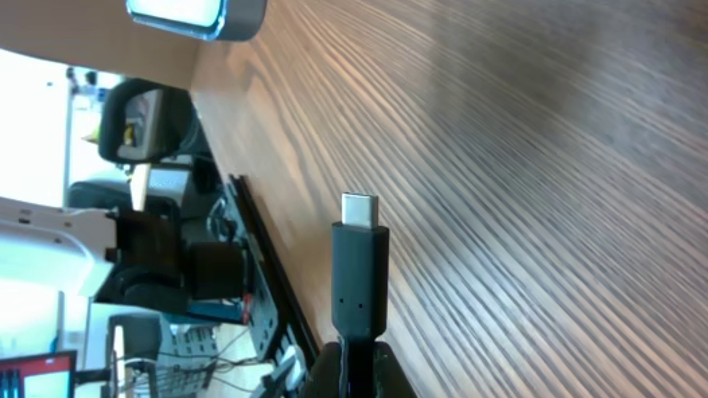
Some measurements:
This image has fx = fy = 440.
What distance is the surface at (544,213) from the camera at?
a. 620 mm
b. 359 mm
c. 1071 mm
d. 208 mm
d

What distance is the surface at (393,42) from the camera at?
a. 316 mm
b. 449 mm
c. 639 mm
a

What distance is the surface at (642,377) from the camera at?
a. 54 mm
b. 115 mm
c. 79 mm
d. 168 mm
d

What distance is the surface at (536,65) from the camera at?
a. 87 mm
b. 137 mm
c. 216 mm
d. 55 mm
c

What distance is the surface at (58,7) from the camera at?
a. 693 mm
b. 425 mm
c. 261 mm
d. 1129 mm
a

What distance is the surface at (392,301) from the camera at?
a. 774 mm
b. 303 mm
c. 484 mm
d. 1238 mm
b

